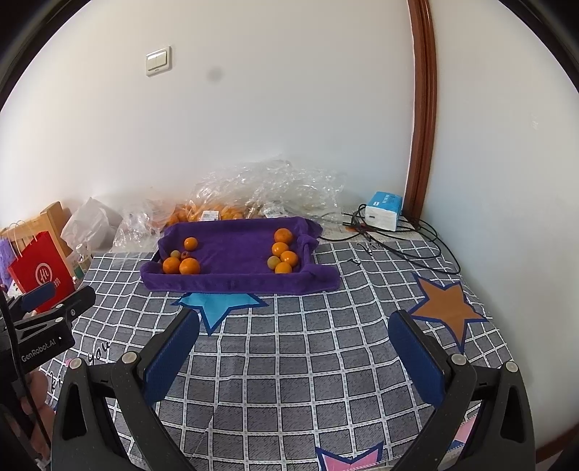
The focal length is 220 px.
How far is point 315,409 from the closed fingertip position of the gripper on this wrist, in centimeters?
18.7

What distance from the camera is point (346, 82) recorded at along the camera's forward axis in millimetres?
502

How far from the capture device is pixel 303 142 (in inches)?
23.50

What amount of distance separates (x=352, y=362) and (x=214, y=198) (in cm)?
54.3

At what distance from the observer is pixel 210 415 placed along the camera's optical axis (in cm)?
20.2

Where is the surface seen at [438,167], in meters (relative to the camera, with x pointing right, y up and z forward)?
(0.438, 0.239, 0.545)

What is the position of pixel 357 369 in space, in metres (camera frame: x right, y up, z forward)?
(0.084, -0.164, 0.257)

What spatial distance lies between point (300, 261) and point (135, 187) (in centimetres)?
63.4

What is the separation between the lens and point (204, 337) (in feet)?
0.982

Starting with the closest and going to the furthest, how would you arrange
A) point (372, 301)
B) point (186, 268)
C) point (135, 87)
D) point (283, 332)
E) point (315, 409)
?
point (315, 409), point (283, 332), point (372, 301), point (186, 268), point (135, 87)

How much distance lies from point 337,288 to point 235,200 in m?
0.391

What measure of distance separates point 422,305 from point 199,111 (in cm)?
73.0

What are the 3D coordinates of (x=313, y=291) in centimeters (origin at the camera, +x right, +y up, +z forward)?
(3.3, -7.9, 38.5)

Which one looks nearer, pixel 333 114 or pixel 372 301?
pixel 372 301

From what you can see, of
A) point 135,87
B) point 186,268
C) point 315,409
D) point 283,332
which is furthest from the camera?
point 135,87

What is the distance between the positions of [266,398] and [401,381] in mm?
177

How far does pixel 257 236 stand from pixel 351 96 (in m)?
0.480

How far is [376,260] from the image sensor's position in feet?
1.497

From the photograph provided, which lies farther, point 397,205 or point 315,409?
point 397,205

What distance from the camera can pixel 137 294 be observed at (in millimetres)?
358

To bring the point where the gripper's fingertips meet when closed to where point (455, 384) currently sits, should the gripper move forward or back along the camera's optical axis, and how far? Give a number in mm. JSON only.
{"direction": "back", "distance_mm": 80}

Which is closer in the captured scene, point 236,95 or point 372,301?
point 372,301

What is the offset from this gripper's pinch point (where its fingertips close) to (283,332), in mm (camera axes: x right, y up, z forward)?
(-18, -91, 188)

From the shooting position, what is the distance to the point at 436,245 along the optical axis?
0.509 m

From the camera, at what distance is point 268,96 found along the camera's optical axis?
1.697 feet

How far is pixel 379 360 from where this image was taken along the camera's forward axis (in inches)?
10.35

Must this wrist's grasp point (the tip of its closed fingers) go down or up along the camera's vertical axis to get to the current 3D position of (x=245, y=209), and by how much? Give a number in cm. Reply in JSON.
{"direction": "up", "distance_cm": 14.0}
